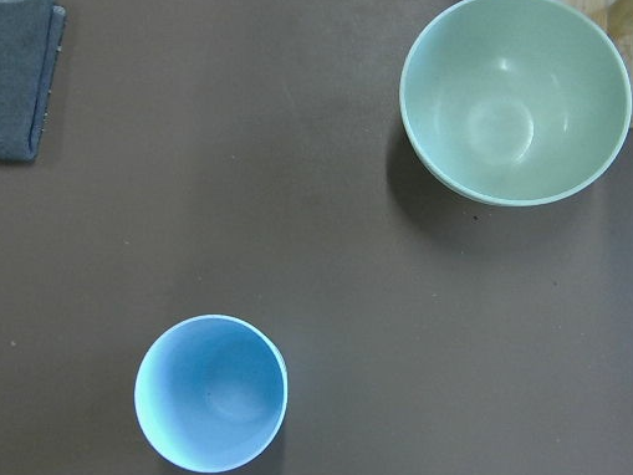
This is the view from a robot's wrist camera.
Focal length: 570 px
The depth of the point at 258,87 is 41 centimetres.
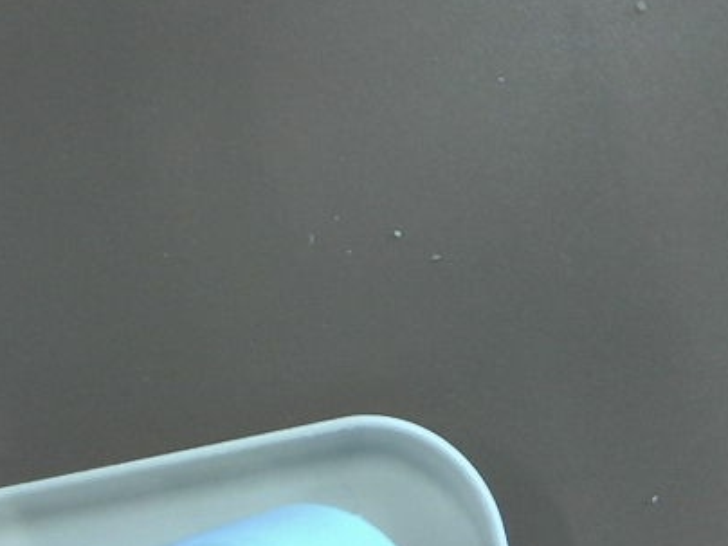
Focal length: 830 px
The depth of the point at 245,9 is 26 centimetres.
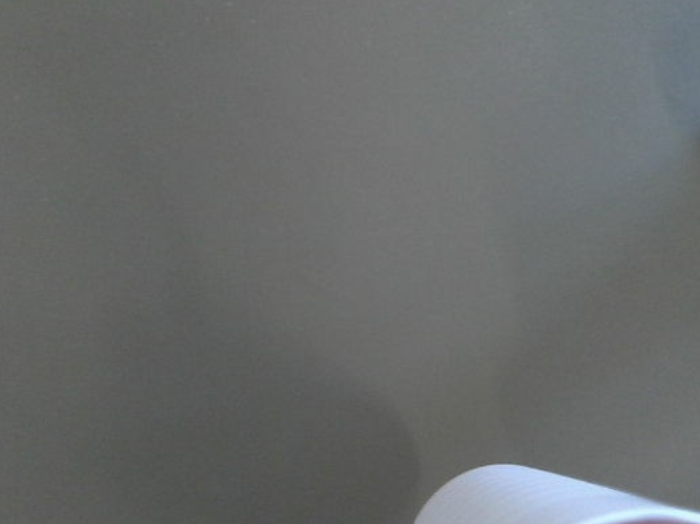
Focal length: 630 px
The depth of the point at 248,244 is 25 centimetres.
